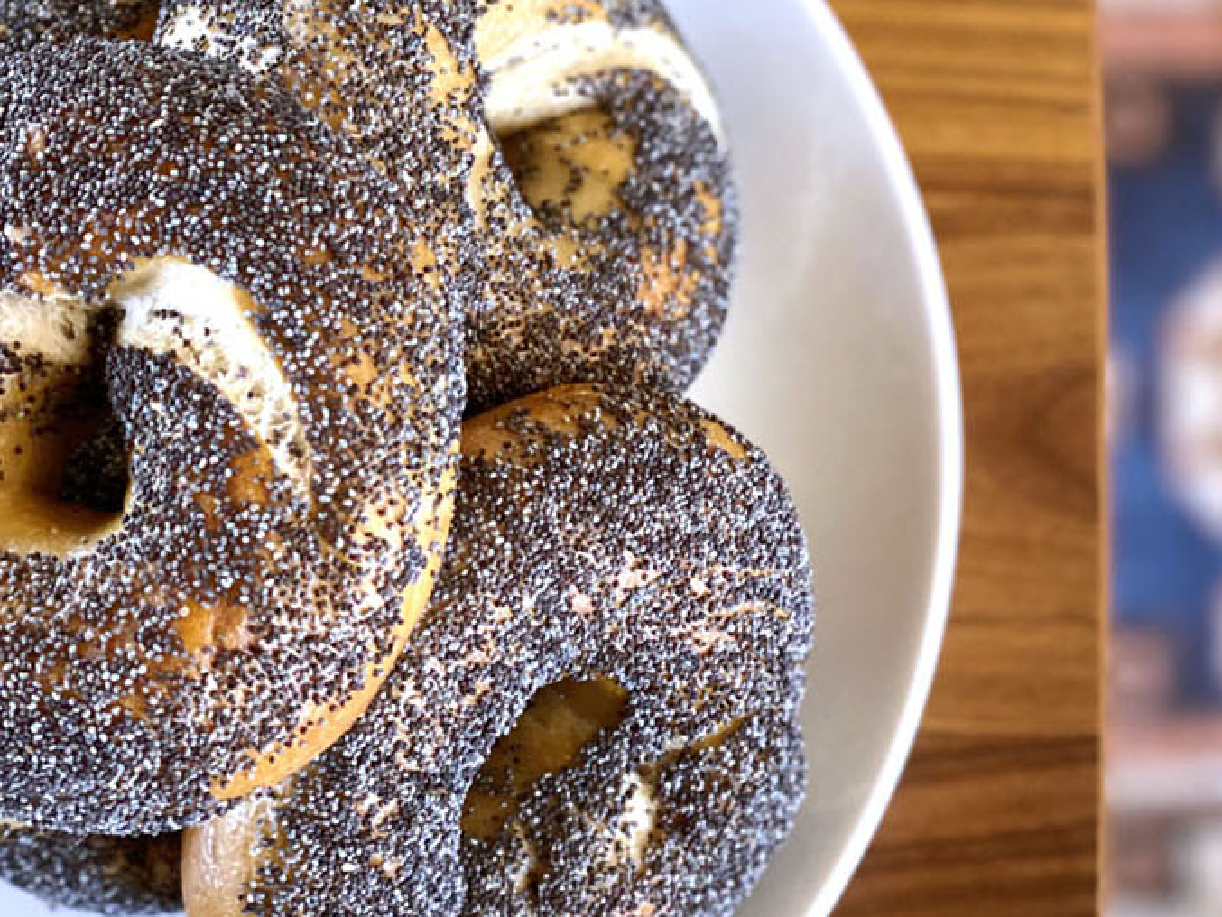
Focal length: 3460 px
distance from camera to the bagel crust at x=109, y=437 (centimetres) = 48.6
